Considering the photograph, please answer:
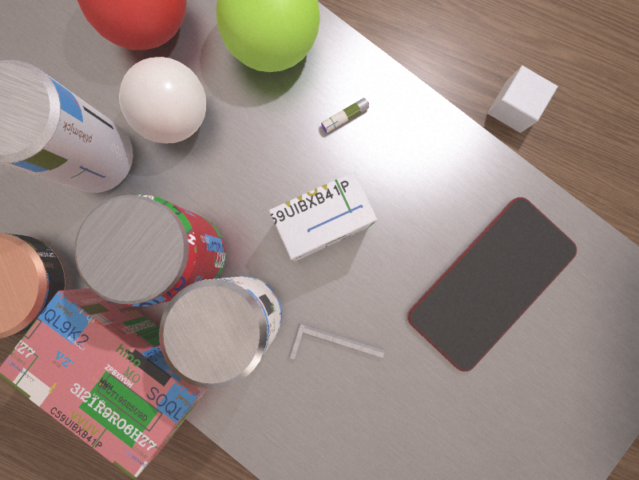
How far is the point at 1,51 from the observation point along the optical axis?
0.413 m

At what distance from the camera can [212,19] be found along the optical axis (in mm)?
415

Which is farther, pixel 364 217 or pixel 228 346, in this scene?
pixel 364 217

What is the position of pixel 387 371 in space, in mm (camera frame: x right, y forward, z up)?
(59, 395, -113)

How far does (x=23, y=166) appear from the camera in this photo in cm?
29.9

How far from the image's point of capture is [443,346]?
38.9 cm

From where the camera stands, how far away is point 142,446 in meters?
0.319

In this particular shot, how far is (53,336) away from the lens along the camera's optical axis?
1.063 feet

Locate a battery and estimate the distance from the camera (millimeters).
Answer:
(345, 114), 399 millimeters

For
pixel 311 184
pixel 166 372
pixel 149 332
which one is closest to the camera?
pixel 166 372

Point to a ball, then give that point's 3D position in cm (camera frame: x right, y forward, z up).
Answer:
[162, 100], at (-11.8, 34.5, 10.4)

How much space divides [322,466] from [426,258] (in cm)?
19.8

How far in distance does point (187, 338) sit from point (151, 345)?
0.090 meters

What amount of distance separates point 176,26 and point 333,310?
271 millimetres

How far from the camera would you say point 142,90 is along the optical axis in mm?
343

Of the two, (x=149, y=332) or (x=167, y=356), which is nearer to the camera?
(x=167, y=356)

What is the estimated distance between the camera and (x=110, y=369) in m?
0.323

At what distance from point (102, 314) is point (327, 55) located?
28.6cm

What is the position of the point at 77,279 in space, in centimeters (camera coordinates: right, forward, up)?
(-21.1, 40.0, -3.4)
